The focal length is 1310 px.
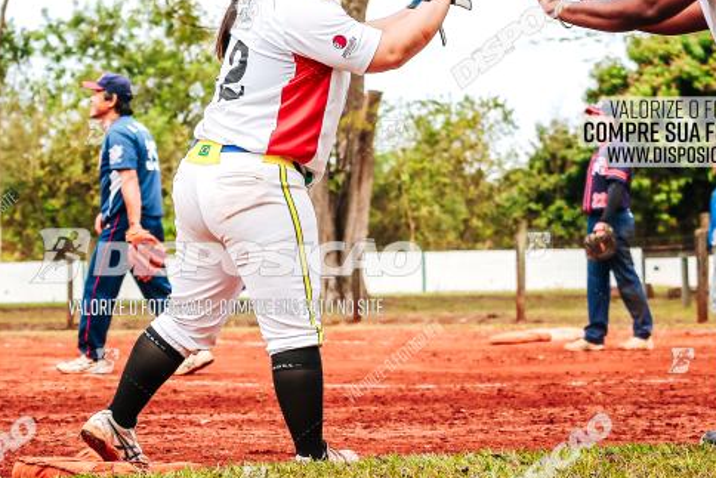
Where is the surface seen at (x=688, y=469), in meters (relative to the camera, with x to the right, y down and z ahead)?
(1.29, 0.90, 5.22)

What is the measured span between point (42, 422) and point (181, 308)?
2.65m

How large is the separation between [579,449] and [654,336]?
34.9ft

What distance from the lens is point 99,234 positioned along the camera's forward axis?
11100 millimetres

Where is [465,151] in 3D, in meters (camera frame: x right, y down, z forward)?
(4.34, -3.55, 54.11)

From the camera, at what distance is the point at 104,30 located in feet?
170

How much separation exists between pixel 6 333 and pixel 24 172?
32.9m

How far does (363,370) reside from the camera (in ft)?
38.9

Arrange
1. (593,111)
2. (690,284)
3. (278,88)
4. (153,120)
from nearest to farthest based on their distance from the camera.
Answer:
1. (278,88)
2. (593,111)
3. (690,284)
4. (153,120)

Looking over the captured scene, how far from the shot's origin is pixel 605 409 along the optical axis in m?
8.35

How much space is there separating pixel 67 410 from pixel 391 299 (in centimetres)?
2842

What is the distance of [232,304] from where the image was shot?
5.83 meters

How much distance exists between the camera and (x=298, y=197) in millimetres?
5305

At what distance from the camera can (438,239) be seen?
2414 inches

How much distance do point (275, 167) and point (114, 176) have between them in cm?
583

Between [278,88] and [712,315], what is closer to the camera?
[278,88]

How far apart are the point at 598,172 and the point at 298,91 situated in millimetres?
8475

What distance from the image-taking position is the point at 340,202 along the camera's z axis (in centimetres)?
2602

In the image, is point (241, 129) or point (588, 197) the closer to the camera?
point (241, 129)

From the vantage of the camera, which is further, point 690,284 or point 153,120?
point 153,120

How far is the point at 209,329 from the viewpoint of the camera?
5.63 metres

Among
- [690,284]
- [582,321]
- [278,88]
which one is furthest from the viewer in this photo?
[690,284]

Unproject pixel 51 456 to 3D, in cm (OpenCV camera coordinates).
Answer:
(-151, 107, 632)
